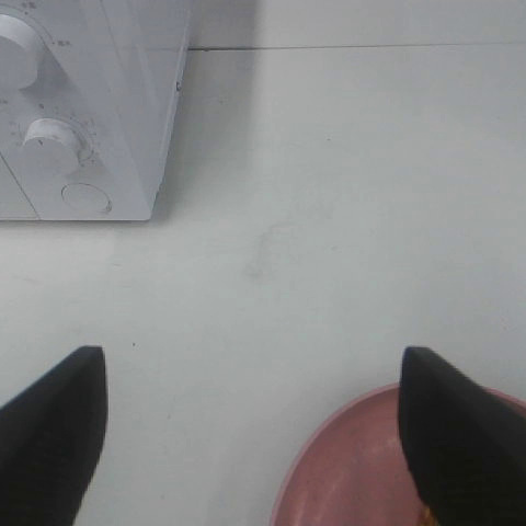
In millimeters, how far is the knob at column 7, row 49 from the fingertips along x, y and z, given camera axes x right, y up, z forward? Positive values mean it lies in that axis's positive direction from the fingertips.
(-133, 135, 177)

